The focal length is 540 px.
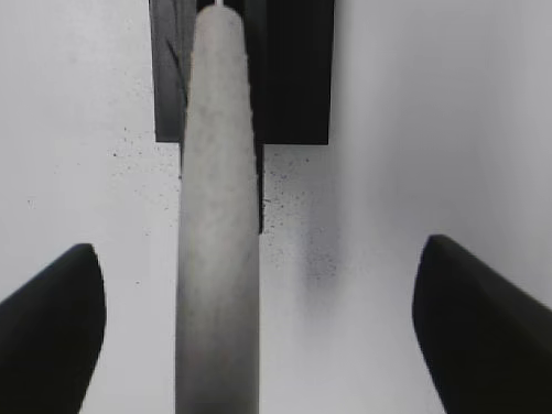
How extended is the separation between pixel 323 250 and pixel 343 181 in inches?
1.44

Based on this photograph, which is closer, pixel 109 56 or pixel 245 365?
pixel 245 365

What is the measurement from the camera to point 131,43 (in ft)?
0.767

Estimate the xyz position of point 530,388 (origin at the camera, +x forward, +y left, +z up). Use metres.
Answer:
(0.078, -0.035, -0.025)

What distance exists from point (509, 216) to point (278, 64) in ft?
0.435

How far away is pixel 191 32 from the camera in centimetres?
11.2

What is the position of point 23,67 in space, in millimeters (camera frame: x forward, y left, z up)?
(237, 112, 62)

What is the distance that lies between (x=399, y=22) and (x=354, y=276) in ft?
0.403

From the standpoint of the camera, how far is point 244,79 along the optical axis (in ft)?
0.343

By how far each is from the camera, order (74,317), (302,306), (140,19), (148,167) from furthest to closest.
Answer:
1. (302,306)
2. (148,167)
3. (140,19)
4. (74,317)

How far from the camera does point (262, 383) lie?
293mm

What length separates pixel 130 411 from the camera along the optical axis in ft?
0.973

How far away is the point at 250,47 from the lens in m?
0.112

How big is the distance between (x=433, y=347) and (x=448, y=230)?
160 mm

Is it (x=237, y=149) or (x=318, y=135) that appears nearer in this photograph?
(x=237, y=149)

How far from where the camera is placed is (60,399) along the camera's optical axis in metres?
0.099

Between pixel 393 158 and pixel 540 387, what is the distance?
0.184 m

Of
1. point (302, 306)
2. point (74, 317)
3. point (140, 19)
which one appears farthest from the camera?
point (302, 306)

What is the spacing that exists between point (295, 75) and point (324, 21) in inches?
1.01

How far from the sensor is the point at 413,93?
24.2 cm

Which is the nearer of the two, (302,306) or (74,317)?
(74,317)

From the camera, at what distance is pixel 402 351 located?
287 millimetres

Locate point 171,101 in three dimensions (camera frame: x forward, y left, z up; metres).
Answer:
(0.239, 0.047, 0.047)
